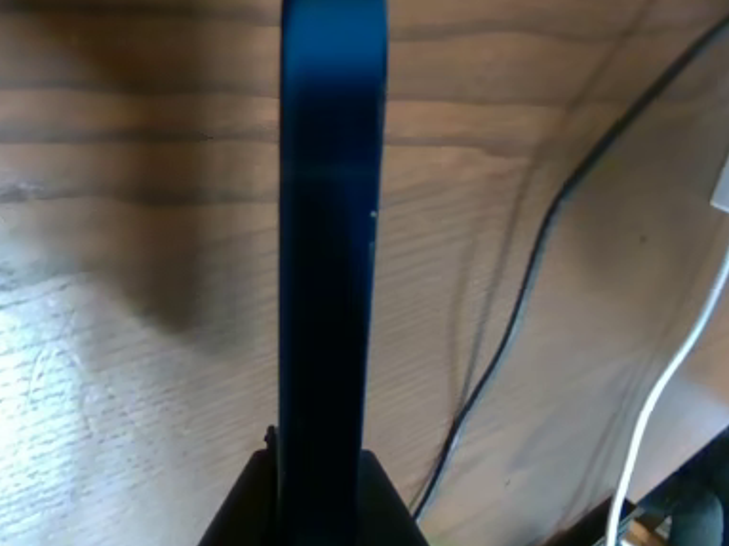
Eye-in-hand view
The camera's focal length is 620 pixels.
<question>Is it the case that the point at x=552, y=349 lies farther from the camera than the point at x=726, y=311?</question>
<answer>No</answer>
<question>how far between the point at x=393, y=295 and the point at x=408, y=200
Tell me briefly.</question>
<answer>Best guess: 39 mm.</answer>
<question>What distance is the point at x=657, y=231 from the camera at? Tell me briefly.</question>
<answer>It's about 373 mm away.</answer>
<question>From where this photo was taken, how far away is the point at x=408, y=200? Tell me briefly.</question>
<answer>It's 218 mm away.</answer>
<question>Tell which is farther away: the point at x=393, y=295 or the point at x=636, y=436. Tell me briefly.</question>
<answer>That would be the point at x=636, y=436.</answer>
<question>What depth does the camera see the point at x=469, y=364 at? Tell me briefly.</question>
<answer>Looks like 301 mm.</answer>
